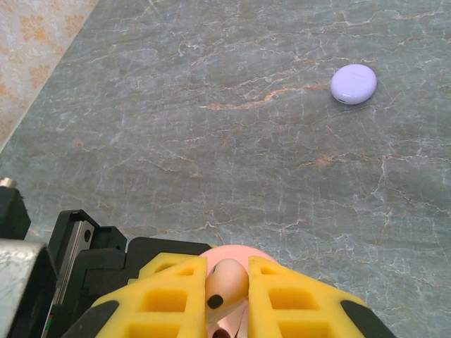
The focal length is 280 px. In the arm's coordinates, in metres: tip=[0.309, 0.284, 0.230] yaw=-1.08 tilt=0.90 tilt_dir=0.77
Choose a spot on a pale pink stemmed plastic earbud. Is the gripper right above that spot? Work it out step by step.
Pale pink stemmed plastic earbud: pixel (227, 278)
Spot straight below the gripper: (229, 270)
Offset right in the image ≈ 0.003 m
Offset up in the image ≈ -0.003 m
Image right, in the arm's axes = (cos(yaw), sin(yaw)) = (cos(-1.08), sin(-1.08)) = (0.471, -0.882)
Image up, in the arm's axes = (-sin(yaw), cos(yaw)) = (0.882, 0.471)
Move = offset right · image right + offset up · image up = 0.003 · (0.471, -0.882) + (-0.003) · (0.882, 0.471) = (-0.001, -0.004) m
Target = tip + move = (0.309, 0.284) + (-0.001, -0.004) = (0.308, 0.280) m
Distance to move = √((-0.001)² + (-0.004)²) = 0.004 m
Lined up (within 0.02 m)? 0.004 < 0.02, so yes
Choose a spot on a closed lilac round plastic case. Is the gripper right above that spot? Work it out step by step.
Closed lilac round plastic case: pixel (352, 84)
Spot straight below the gripper: (229, 270)
Offset right in the image ≈ 0.084 m
Offset up in the image ≈ 0.204 m
Image right, in the arm's axes = (cos(yaw), sin(yaw)) = (cos(-1.08), sin(-1.08)) = (0.471, -0.882)
Image up, in the arm's axes = (-sin(yaw), cos(yaw)) = (0.882, 0.471)
Move = offset right · image right + offset up · image up = 0.084 · (0.471, -0.882) + 0.204 · (0.882, 0.471) = (0.219, 0.022) m
Target = tip + move = (0.309, 0.284) + (0.219, 0.022) = (0.528, 0.306) m
Distance to move = √(0.219² + 0.022²) = 0.220 m
Lined up (within 0.02 m)? 0.220 ≥ 0.02, so no
